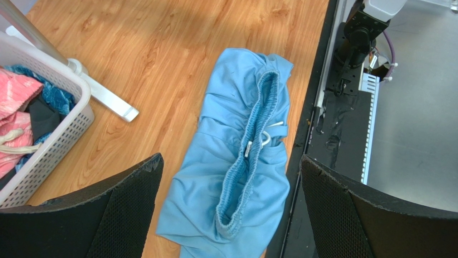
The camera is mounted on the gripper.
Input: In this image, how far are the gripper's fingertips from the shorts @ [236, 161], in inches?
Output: 10.0 in
